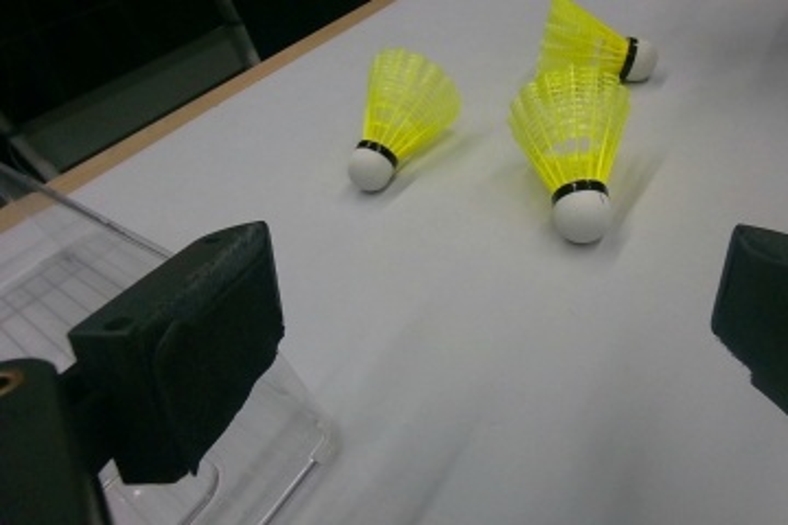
The yellow shuttlecock at (414, 101) width?
Answer: Something like 4.8 cm.
Work out how long the yellow shuttlecock at (414, 101) is.
Answer: Looks like 6.9 cm.
